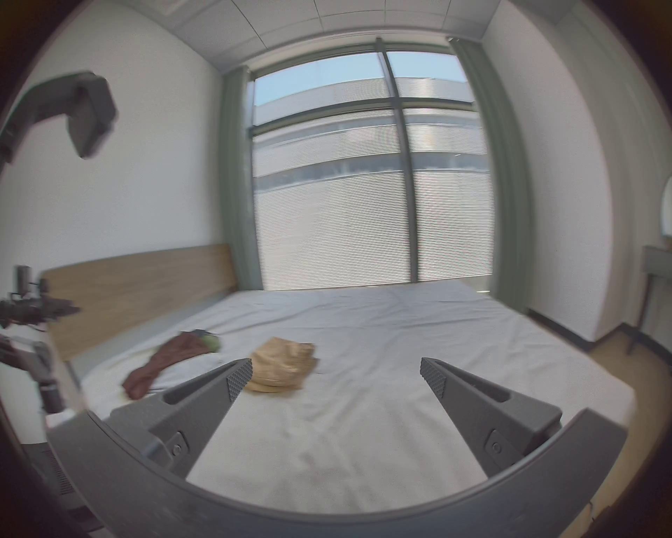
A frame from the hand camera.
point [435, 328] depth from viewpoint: 70.2 centimeters.
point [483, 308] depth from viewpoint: 79.1 centimeters.
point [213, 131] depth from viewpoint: 130.9 centimeters.
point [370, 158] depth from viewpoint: 143.0 centimeters.
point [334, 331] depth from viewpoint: 78.8 centimeters.
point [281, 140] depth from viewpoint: 150.4 centimeters.
